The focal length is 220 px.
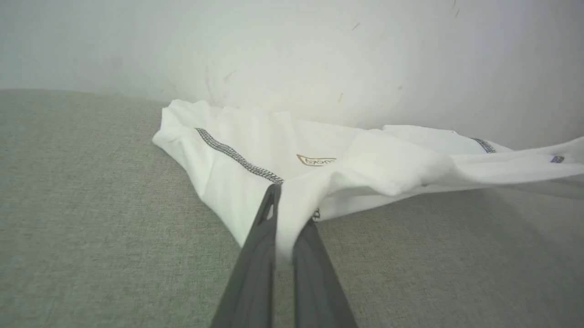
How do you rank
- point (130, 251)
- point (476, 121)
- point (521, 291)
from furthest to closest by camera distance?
point (476, 121)
point (521, 291)
point (130, 251)

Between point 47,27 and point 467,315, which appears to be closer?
point 467,315

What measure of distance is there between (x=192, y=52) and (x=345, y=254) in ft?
1.270

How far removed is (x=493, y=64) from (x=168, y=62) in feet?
2.123

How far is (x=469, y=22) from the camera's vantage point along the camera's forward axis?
39.1cm

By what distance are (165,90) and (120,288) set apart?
0.374 metres

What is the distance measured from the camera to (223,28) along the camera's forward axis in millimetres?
357

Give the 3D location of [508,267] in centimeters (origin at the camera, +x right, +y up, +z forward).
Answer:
(20.4, -10.3, 19.7)

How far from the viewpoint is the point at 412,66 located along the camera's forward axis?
0.437 metres

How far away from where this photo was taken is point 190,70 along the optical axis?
395 mm

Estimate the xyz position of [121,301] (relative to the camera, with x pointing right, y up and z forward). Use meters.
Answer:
(-0.095, -0.081, 0.120)

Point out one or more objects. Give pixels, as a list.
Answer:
- cloth [255, 151]
- pale wall [319, 54]

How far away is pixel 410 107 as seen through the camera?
500mm

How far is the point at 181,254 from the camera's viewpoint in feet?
0.481

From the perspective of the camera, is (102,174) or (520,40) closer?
(102,174)

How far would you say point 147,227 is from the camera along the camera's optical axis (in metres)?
0.156

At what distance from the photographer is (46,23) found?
314mm

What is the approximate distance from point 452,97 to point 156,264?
61.2 cm
